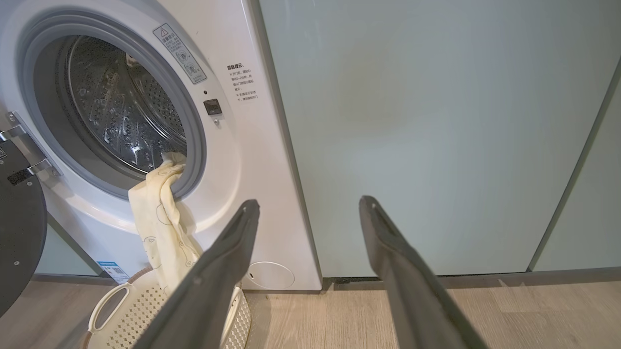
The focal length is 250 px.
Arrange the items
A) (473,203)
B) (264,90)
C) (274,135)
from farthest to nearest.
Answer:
(473,203)
(274,135)
(264,90)

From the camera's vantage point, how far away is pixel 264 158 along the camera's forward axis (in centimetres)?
38.4

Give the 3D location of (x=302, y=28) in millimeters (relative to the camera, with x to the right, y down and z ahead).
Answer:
(-10, -171, 281)

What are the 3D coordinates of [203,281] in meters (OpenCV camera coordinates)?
(-0.029, 0.030, 0.066)

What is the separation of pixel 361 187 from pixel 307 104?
161 mm

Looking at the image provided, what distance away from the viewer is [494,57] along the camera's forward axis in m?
0.278

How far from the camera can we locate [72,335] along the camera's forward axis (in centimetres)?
61.7

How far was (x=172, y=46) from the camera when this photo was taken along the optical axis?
1.055ft

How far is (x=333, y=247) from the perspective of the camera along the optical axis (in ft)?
1.589

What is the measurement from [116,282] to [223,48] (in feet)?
2.628

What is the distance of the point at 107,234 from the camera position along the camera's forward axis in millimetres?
549

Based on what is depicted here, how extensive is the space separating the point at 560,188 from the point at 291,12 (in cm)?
47.2

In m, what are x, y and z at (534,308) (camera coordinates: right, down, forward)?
(0.476, 0.286, 0.491)

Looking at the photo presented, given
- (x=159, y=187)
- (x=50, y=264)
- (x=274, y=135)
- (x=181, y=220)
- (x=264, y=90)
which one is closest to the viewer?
(x=264, y=90)

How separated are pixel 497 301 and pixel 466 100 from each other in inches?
18.94

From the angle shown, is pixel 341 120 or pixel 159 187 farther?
pixel 159 187

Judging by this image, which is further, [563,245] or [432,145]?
[563,245]

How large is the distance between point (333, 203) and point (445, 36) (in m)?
0.283

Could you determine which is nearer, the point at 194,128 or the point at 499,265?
the point at 194,128

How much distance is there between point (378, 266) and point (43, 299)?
1156 mm

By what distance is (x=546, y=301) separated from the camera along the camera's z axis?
49.8cm

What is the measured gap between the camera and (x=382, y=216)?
9.0cm

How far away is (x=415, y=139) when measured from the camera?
1.126 feet
